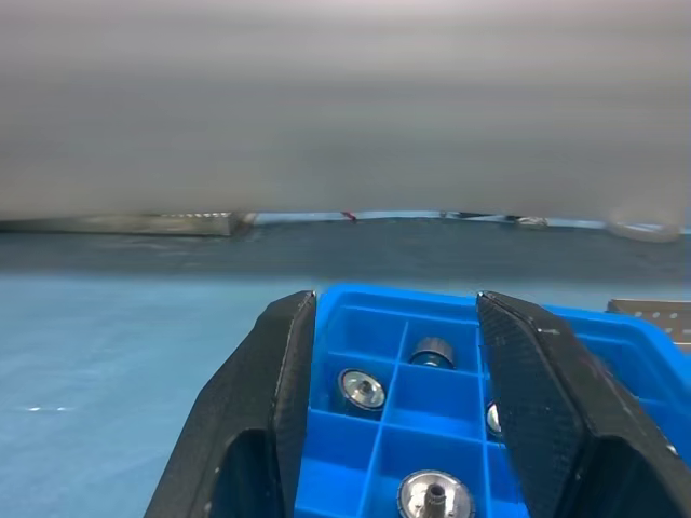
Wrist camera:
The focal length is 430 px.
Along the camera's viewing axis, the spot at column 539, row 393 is 7.3 centimeters out.
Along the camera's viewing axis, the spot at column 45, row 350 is 34.6 centimeters out.
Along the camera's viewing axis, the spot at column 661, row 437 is 6.0 centimeters out.
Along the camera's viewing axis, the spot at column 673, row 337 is 36.5 centimeters out.
